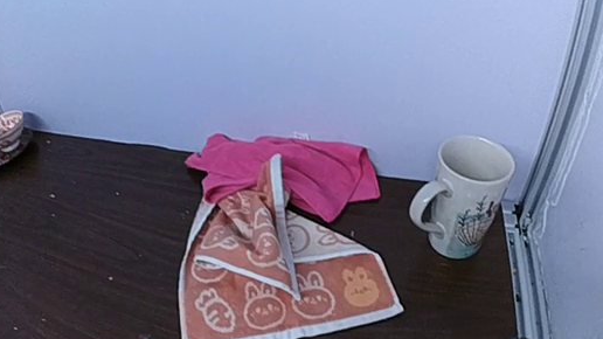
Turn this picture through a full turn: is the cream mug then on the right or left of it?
right
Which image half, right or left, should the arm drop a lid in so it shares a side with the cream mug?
right
